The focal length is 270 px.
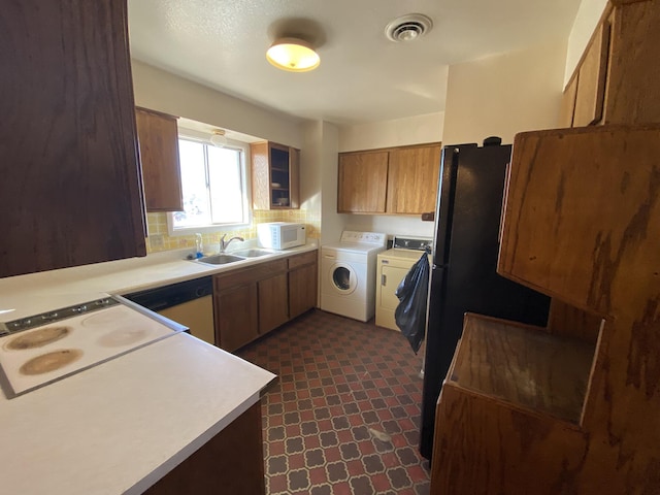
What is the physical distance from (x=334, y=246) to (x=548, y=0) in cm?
269

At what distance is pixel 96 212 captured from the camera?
1.76 feet

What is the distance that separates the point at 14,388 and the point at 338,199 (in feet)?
10.8

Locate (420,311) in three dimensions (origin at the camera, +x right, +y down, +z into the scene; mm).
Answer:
(735, 525, 2172)

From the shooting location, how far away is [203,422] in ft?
2.18

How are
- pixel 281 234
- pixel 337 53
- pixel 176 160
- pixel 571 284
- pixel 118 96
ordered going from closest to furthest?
pixel 118 96 → pixel 571 284 → pixel 337 53 → pixel 176 160 → pixel 281 234

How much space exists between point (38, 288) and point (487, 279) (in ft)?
9.00

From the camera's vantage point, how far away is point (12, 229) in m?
0.46

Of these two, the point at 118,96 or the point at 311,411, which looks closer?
the point at 118,96

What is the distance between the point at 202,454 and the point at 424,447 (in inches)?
53.2

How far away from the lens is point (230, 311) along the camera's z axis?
2.40 m

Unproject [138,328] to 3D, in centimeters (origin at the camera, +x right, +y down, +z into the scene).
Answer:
(-82, 35, 114)

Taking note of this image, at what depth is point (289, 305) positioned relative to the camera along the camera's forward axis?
311cm

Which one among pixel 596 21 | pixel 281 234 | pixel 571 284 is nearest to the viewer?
pixel 571 284

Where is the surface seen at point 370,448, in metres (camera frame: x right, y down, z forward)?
(0.24, 1.21, 1.60)

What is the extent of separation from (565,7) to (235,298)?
2.87 metres

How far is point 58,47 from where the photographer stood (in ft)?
1.53

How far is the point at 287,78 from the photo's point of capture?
2170 millimetres

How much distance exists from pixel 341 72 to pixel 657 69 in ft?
5.80

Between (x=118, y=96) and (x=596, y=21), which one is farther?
(x=596, y=21)

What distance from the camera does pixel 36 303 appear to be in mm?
1422

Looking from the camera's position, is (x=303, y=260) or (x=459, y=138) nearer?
(x=459, y=138)

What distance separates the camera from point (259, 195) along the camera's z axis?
10.6 feet
